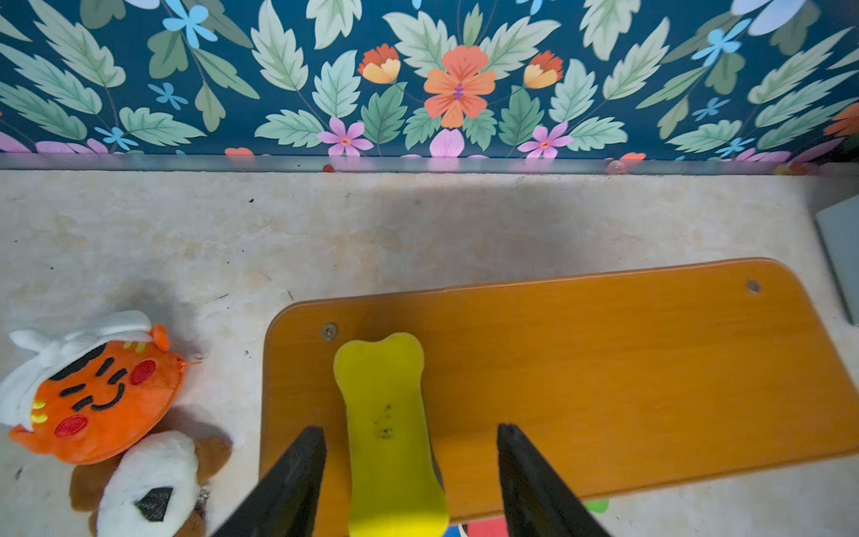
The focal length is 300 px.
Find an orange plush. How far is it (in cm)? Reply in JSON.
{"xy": [85, 399], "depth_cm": 20.6}
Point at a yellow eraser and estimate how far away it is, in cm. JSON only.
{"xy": [398, 495], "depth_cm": 11.0}
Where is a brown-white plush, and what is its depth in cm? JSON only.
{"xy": [138, 491], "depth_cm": 20.9}
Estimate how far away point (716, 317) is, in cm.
16.3
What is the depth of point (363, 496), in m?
0.109
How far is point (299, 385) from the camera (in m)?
0.139
